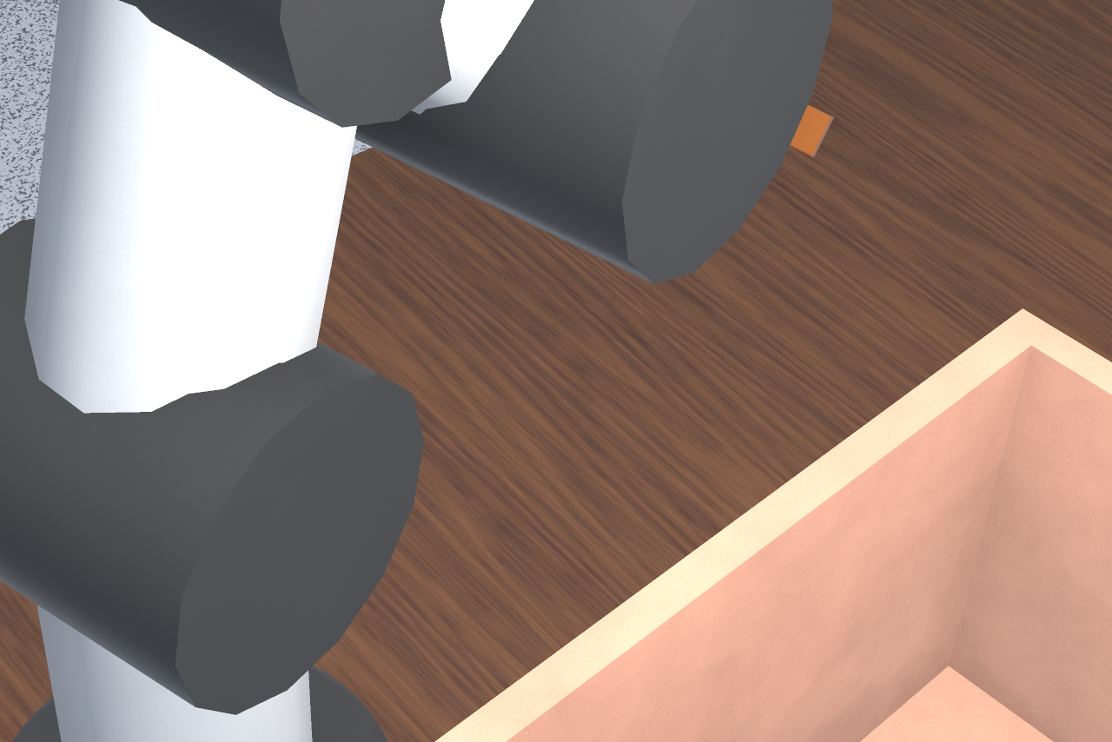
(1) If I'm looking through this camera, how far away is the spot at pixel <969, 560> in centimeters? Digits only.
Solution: 79
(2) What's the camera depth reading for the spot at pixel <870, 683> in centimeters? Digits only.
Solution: 78
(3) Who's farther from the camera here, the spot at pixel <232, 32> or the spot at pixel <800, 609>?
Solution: spot at pixel <800, 609>
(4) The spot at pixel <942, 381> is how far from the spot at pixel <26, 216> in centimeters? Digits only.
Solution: 143
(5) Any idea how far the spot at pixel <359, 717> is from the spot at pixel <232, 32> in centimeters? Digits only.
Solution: 33
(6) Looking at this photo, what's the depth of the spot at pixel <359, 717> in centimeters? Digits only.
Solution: 77
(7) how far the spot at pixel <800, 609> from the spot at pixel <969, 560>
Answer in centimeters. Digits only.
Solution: 12
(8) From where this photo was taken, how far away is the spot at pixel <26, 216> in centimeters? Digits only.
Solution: 199
